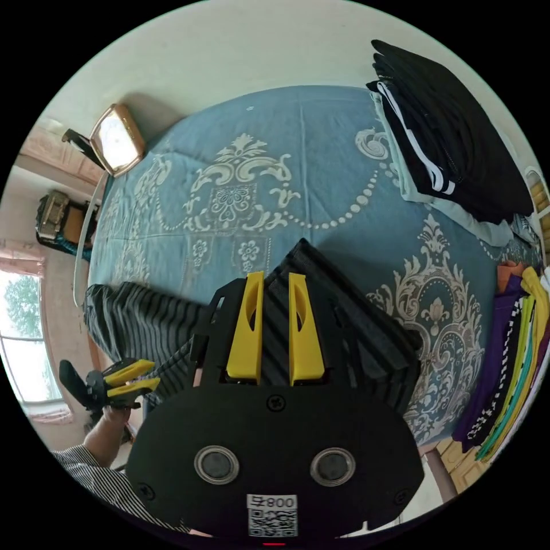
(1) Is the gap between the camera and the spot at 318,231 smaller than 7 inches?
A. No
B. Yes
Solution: A
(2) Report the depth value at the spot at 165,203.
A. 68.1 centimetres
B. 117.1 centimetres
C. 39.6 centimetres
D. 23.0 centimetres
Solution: C
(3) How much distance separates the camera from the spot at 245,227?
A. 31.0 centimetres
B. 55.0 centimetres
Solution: A
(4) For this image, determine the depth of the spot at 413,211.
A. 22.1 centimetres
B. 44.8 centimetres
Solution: A
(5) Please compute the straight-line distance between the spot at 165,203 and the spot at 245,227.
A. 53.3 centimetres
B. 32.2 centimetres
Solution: B
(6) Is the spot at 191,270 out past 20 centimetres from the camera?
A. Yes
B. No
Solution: A
